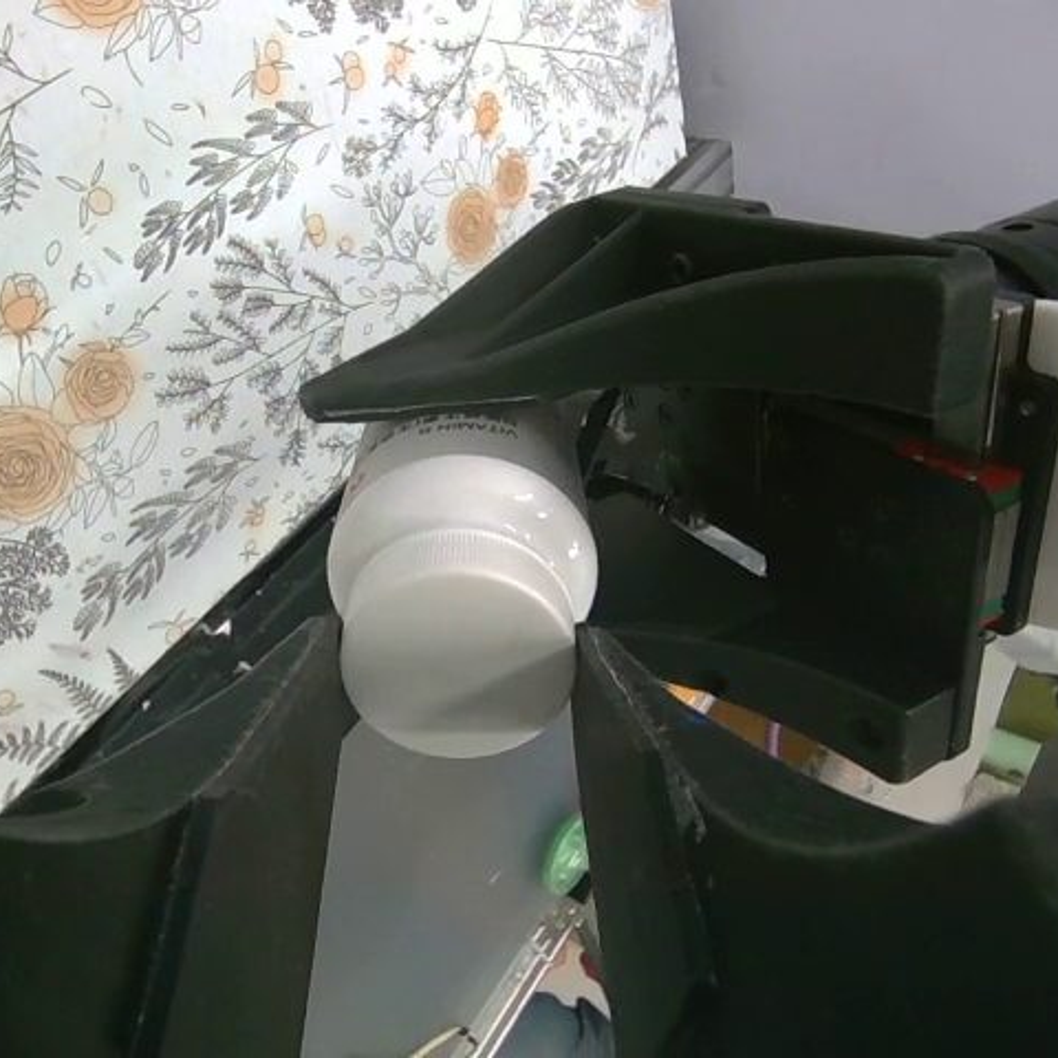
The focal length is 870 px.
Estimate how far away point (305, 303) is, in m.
0.386
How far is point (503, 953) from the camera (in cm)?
73.0
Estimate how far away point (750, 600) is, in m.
0.183
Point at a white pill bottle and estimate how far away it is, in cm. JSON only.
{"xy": [461, 567], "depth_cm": 13.4}
